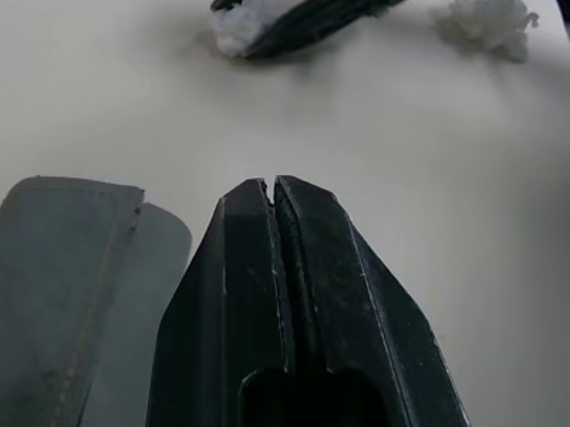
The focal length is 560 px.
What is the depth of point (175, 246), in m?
0.181
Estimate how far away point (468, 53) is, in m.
0.349
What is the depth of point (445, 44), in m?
0.353
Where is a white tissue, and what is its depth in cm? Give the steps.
Position in the image: (489, 17)
Edges: (454, 1), (528, 25)
Apparent size = √((528 − 454)² + (25 − 1)²) = 78 px
Actual size ≈ 4.9 cm
Distance = focal length × actual size / apparent size = 560 × 4.9 / 78 = 35.2 cm
